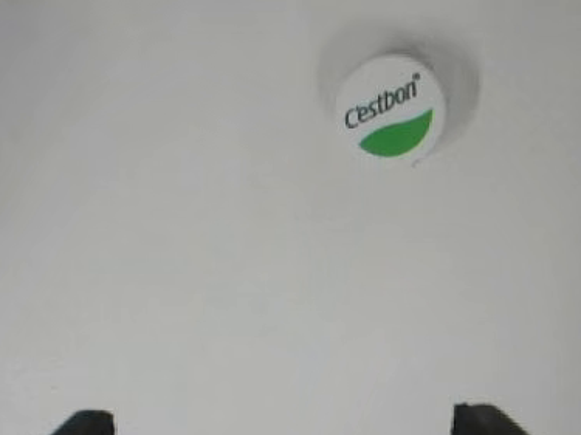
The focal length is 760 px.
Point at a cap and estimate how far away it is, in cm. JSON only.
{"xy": [392, 107], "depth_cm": 20.6}
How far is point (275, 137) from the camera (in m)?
0.23
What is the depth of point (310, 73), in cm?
22.1
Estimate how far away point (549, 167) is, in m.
0.21
